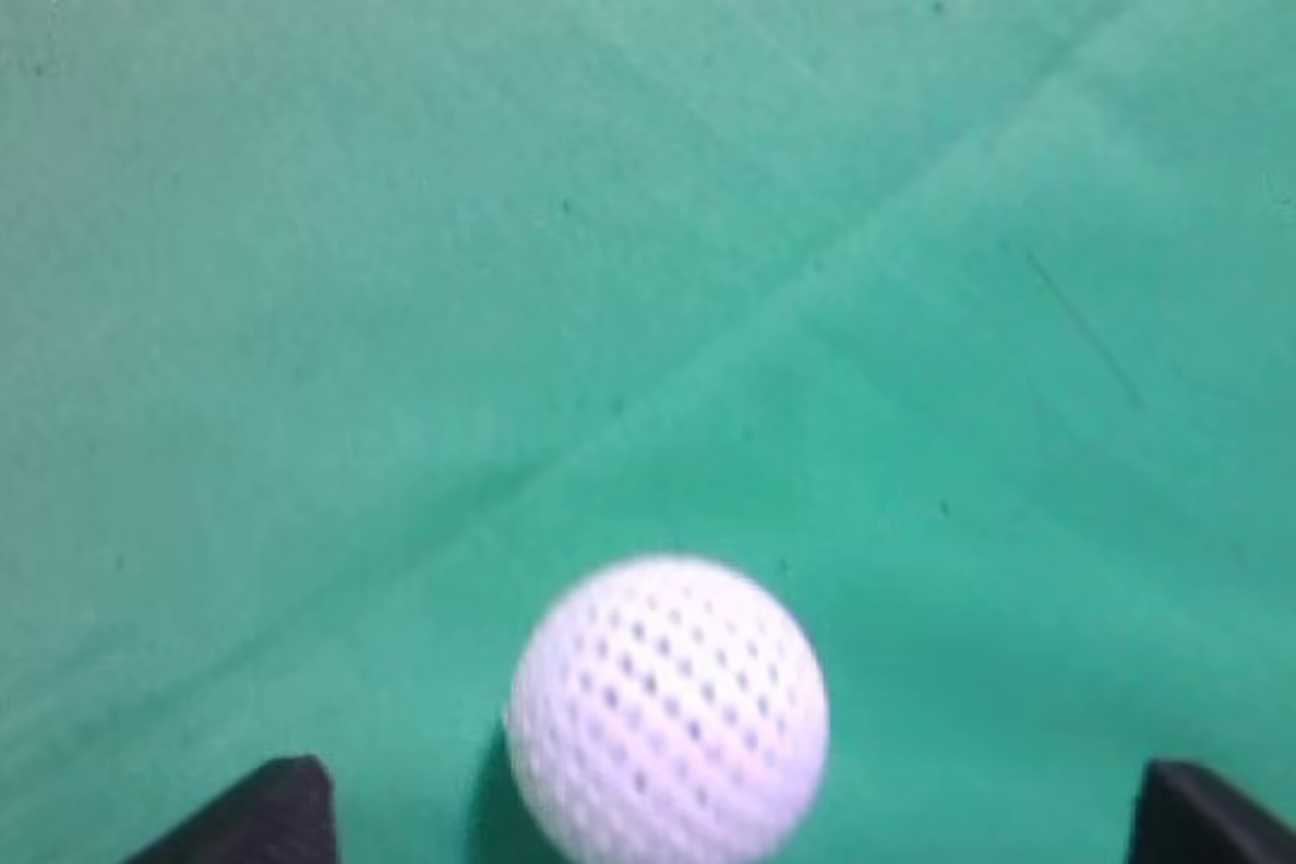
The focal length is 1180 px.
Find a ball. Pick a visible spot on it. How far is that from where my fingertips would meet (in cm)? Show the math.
Where the fingertips would meet: at (742, 847), depth ≈ 12.0 cm
Ball: at (668, 723), depth ≈ 12.9 cm
Ahead = object depth - fingertip depth = 12.9 - 12.0 = 0.9 cm
Right of the fingertips ≈ -0.8 cm
Down from the fingertips ≈ -1.1 cm
Distance = sqrt(ahead^2 + right^2 + down^2) = sqrt(0.9^2 + (-0.8)^2 + (-1.1)^2) = 1.6 cm
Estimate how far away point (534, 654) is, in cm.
13.5
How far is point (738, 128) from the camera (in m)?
0.167
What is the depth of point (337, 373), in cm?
16.0
